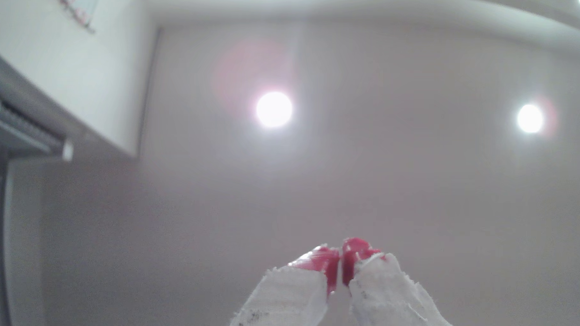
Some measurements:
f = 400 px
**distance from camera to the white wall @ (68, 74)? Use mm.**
549 millimetres.

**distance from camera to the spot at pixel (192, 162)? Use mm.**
867 millimetres.

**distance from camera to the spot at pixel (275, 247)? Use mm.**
820 millimetres.

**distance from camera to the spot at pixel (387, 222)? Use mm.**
827 millimetres.

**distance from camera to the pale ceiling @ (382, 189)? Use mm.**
843 millimetres.

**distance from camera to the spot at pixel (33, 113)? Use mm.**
544 millimetres.

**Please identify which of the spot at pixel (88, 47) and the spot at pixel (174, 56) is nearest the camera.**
The spot at pixel (88, 47).

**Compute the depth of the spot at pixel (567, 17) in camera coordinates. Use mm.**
818 millimetres.

